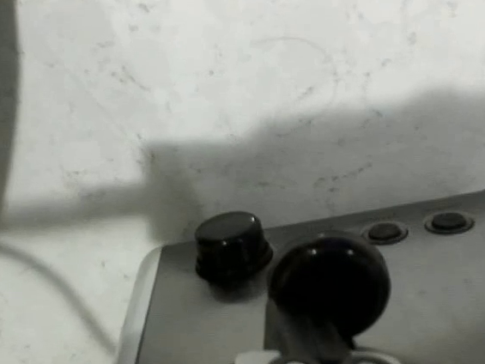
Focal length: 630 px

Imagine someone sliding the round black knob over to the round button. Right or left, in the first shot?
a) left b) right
b) right
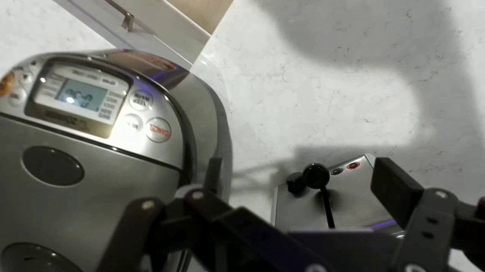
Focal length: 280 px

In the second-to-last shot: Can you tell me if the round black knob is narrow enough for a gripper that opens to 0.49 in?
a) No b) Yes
a) No
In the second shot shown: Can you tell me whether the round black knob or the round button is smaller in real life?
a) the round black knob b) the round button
b) the round button
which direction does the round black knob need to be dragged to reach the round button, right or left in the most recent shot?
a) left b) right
a) left
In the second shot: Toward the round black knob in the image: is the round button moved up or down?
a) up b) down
b) down
